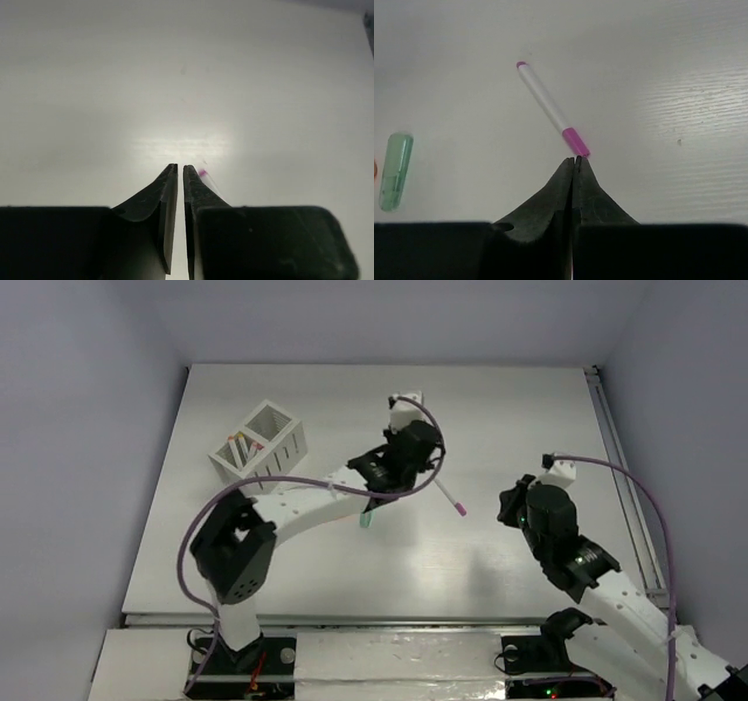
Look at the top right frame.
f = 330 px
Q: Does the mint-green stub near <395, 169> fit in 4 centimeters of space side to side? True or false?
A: true
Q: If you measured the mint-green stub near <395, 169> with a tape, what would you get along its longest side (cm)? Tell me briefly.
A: The physical length of the mint-green stub near <395, 169> comes to roughly 8.5 centimeters.
